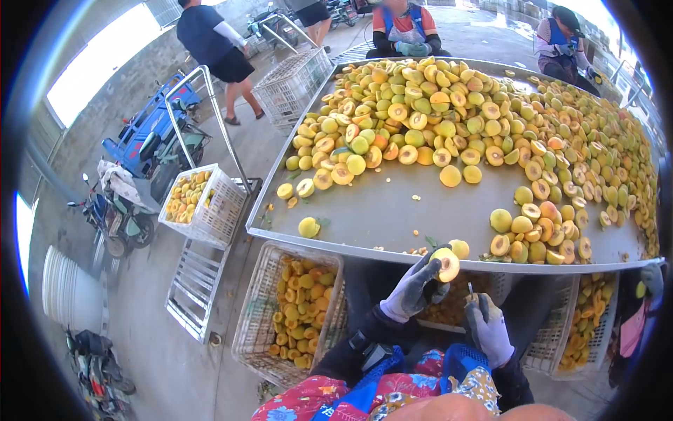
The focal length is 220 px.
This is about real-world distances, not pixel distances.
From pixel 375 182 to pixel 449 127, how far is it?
0.303 m

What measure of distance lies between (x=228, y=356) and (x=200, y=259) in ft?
2.042

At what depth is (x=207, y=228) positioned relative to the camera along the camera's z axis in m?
0.866

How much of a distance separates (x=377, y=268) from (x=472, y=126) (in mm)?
531

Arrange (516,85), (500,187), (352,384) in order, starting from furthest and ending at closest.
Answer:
(516,85) → (500,187) → (352,384)

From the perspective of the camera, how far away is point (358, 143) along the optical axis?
2.144ft

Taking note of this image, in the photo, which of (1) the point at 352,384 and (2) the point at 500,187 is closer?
(1) the point at 352,384

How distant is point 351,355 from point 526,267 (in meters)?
0.427

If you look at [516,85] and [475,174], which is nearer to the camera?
[475,174]

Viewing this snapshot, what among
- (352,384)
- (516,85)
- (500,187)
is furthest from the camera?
(516,85)

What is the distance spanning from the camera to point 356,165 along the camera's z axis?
0.651m

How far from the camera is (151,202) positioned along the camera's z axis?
157.7 cm

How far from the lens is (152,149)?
139.1 centimetres

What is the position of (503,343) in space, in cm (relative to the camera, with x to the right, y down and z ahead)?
(26.8, 22.9, 23.6)

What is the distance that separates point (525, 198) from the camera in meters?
0.447

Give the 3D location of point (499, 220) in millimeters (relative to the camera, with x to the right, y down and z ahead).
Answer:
(392, 29, 447)

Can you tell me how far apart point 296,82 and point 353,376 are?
1.240m

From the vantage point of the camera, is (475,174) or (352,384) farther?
(475,174)

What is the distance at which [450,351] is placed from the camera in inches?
14.33

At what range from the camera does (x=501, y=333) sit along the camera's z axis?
0.243 m

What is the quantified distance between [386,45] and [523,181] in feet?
3.726

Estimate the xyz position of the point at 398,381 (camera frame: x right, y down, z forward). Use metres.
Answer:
(0.082, 0.267, 0.246)

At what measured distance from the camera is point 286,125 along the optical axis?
125.8 cm
